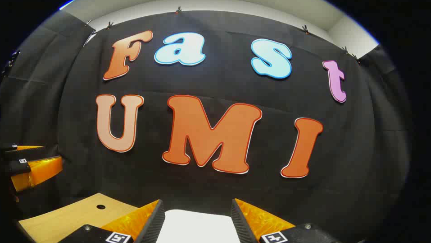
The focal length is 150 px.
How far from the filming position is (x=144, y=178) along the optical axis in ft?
1.738

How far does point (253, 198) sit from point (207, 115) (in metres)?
0.425

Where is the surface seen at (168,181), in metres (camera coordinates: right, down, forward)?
(-0.190, 0.278, 0.524)

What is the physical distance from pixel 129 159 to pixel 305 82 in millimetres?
852

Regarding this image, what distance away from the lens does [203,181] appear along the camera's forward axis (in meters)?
0.517

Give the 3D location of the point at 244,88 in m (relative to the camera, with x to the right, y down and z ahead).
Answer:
(0.109, -0.137, 0.519)

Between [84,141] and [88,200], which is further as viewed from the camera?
[84,141]

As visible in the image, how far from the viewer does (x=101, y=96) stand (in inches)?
21.77

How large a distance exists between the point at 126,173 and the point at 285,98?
0.781 meters

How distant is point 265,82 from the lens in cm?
51.6

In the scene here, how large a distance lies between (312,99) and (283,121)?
0.186m

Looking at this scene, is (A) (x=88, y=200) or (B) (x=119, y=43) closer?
(A) (x=88, y=200)

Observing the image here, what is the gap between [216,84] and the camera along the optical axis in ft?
1.722

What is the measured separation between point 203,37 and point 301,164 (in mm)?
734

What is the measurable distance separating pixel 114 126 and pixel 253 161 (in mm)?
629

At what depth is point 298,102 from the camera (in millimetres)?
501

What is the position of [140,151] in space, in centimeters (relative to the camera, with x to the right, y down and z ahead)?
(-31.8, 14.0, 53.4)

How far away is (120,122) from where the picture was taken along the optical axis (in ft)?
1.783

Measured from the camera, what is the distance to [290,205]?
0.488 m

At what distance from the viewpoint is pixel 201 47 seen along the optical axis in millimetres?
541
